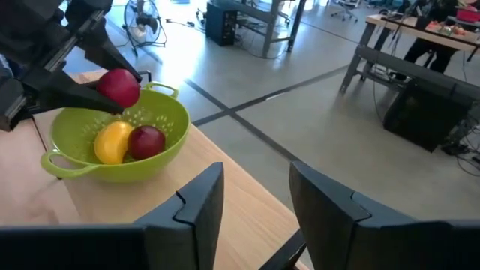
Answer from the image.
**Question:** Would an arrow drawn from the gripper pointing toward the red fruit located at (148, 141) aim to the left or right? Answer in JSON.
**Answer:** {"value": "left"}

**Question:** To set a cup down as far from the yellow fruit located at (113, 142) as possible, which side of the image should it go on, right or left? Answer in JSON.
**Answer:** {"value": "right"}

